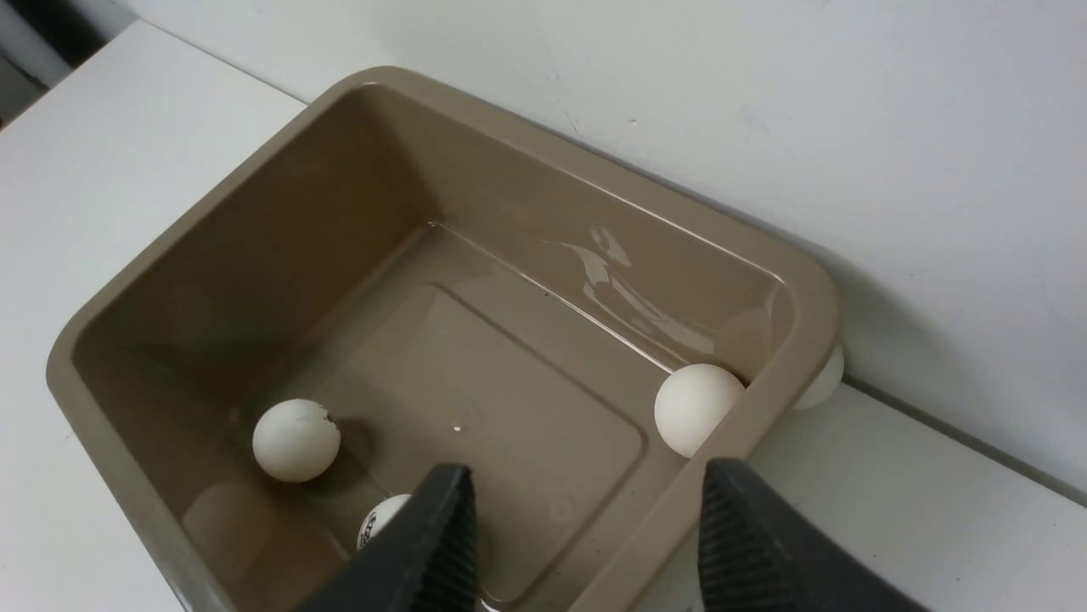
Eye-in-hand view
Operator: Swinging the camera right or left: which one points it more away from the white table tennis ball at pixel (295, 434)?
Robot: right
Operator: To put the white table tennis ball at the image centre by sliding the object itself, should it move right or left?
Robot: right
